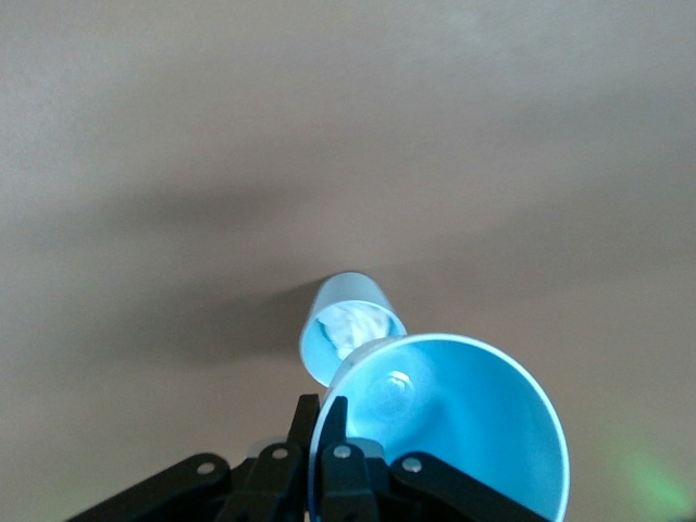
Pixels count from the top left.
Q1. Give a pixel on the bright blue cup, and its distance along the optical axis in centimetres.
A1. 457,424, 18.5 centimeters

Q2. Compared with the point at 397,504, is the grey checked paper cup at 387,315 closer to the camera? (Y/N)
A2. No grey checked paper cup visible

